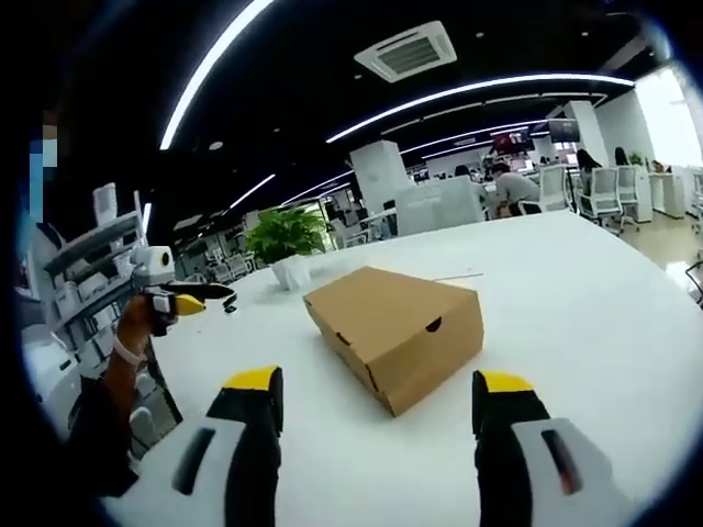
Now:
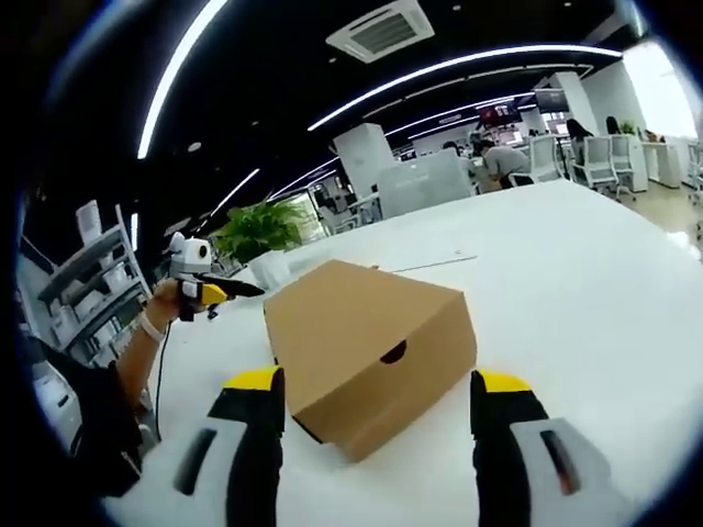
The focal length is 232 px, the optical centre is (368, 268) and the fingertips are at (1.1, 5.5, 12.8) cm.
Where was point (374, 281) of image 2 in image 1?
[403, 282]
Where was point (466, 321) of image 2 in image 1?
[477, 312]
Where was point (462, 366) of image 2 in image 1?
[473, 347]
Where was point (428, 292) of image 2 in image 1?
[450, 291]
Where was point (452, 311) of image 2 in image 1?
[467, 303]
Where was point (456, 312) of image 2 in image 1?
[470, 305]
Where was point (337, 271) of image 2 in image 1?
[372, 274]
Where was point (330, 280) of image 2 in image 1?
[365, 282]
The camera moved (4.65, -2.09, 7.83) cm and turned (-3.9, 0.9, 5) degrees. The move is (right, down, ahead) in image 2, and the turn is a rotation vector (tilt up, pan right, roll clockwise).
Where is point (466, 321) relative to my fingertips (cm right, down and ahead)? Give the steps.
Match in image 1: (477, 312)
Lens distortion: small
With the camera's turn undone = (477, 312) rotated by (3.9, -0.9, -5) degrees = (474, 286)
Parallax in y = 286 - 321 = -35 px
Pixels from centre = 286 - 268 = 18 px
Depth = (focal length × move down - pixels from centre × move ahead) / parallax = (232 × (-2.09) - 18 × 7.83) / (-35) = (-484.88 - 140.94) / (-35) = -625.82 / (-35) = 17.9 cm
Right of the camera ≈ 8.2 cm
Down from the camera ≈ 4.4 cm
From the fingertips = (right, down, depth) - fingertips = (8.2, 4.4, 17.9) - (1.1, 5.5, 12.8) = (7.1, -1.1, 5.1) cm
Between the fingers? no
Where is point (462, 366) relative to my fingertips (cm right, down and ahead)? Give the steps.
Match in image 1: (473, 347)
Lens distortion: significant, but it mostly cancels in the depth
With the camera's turn undone = (473, 347) rotated by (3.9, -0.9, -5) degrees = (472, 320)
Parallax in y = 320 - 366 = -46 px
Pixels from centre = 320 - 268 = 52 px
Depth = (focal length × move down - pixels from centre × move ahead) / parallax = (232 × (-2.09) - 52 × 7.83) / (-46) = (-484.88 - 407.16) / (-46) = -892.04 / (-46) = 19.4 cm
Right of the camera ≈ 9.0 cm
Down from the camera ≈ 9.3 cm
From the fingertips = (right, down, depth) - fingertips = (9.0, 9.3, 19.4) - (1.1, 5.5, 12.8) = (7.9, 3.8, 6.6) cm
Between the fingers? no
